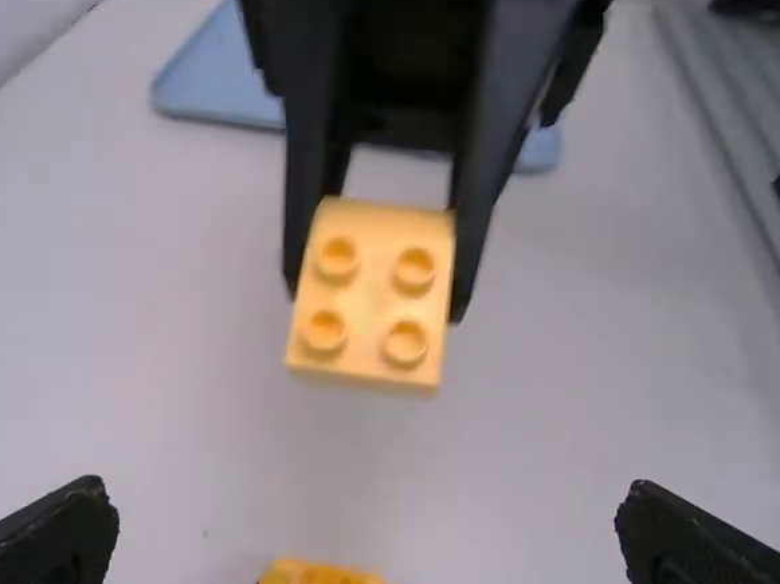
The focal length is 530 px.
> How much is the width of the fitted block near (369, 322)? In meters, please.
Approximately 0.031 meters
